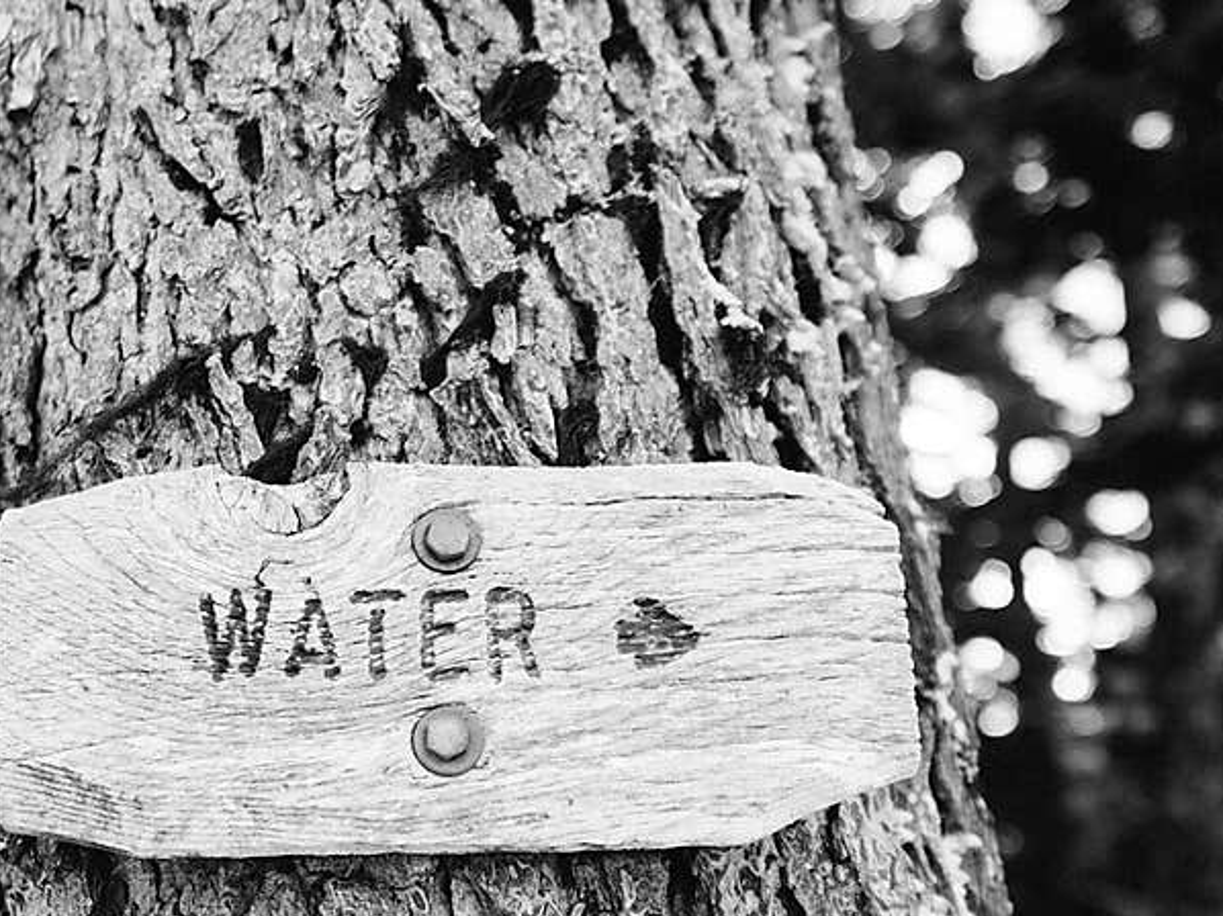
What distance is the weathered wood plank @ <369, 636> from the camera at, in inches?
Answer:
38.9
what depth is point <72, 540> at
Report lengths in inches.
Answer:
40.0
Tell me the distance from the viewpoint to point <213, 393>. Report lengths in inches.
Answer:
41.1
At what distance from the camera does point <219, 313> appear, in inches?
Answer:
41.3
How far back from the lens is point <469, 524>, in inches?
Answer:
39.4
